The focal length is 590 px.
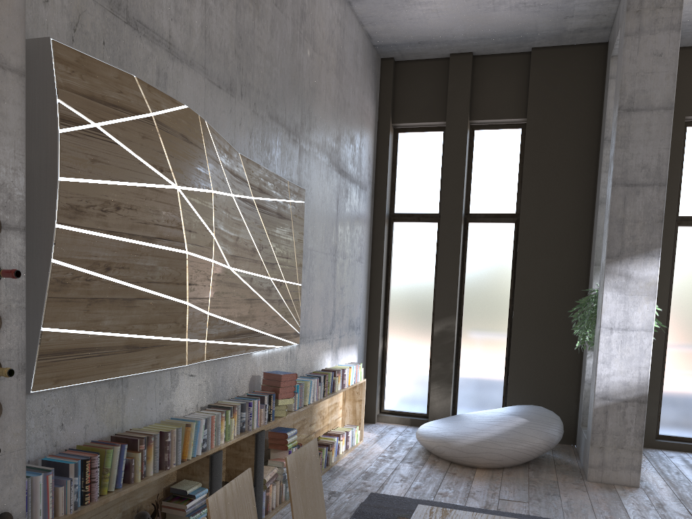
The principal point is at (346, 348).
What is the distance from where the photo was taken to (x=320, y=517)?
2.57 meters

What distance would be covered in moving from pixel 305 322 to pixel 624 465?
142 inches

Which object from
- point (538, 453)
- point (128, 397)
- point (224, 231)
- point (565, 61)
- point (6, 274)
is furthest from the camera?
point (565, 61)

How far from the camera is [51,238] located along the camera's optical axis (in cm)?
255

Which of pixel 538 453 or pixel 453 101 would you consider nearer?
pixel 538 453

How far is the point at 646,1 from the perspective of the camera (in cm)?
575

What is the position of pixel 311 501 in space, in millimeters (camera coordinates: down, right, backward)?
(639, -146, -2485)

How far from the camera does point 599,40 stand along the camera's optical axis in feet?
24.1

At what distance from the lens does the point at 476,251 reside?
8.33 metres

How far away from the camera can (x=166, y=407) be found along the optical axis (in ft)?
12.5

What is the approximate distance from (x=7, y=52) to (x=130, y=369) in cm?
165

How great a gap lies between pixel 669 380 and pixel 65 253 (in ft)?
25.3

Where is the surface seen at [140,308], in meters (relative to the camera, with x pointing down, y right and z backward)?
(-0.22, -1.10, -3.17)

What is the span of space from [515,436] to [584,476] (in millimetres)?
873

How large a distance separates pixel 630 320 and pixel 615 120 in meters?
2.03

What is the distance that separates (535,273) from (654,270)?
202 centimetres

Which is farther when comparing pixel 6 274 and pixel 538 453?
pixel 538 453

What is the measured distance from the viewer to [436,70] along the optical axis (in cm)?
813

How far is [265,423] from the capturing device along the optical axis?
4.59 metres

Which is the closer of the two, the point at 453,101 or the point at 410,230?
the point at 453,101

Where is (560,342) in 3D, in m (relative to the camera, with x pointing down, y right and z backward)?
(-0.09, 2.82, -7.79)

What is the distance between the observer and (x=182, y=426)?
11.5 ft

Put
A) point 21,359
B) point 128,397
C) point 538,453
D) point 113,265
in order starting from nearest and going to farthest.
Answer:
point 21,359
point 113,265
point 128,397
point 538,453
